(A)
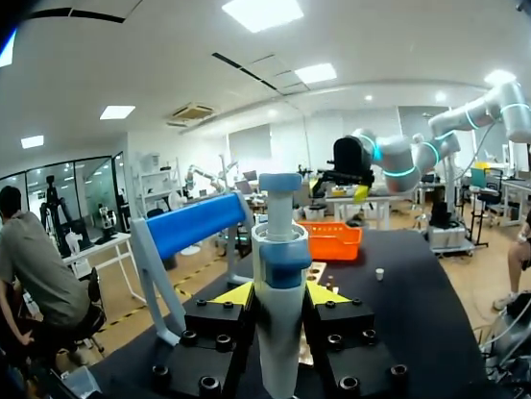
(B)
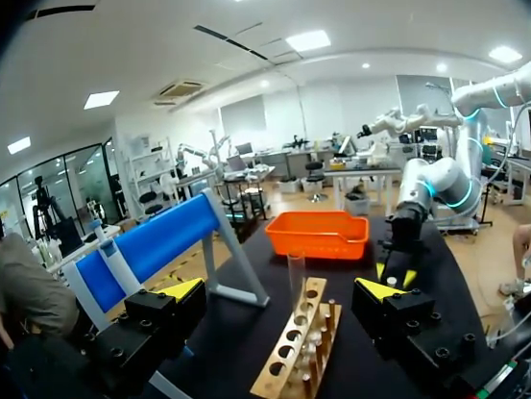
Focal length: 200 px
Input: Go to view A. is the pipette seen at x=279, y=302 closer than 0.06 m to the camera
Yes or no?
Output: no
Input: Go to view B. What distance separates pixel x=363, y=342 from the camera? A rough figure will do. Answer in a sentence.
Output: Its depth is about 0.3 m.
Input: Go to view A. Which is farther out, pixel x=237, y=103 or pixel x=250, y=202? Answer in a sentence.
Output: It's pixel x=237, y=103.
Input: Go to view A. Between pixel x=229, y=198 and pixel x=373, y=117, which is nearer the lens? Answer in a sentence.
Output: Pixel x=229, y=198 is nearer.
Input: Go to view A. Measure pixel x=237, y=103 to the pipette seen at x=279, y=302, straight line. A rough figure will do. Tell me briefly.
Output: roughly 4.6 m
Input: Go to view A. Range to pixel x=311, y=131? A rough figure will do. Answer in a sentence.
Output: I'd estimate 5.4 m.
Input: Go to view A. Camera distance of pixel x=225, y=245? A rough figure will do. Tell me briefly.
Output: About 3.1 m.
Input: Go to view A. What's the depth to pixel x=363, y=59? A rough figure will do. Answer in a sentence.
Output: It's roughly 2.3 m from the lens.
